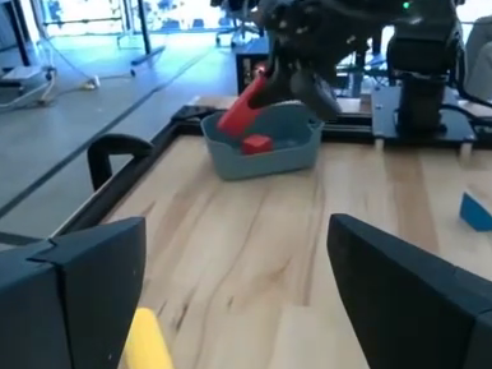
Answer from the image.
Q: In image terms, which way, left or right, should the gripper shift to go from the blue block at pixel [476, 215] over to the yellow block at pixel [147, 350]?
A: Left.
Q: In the camera image, which one lacks the other on its left side: the yellow block at pixel [147, 350] or the blue block at pixel [476, 215]?
A: The yellow block.
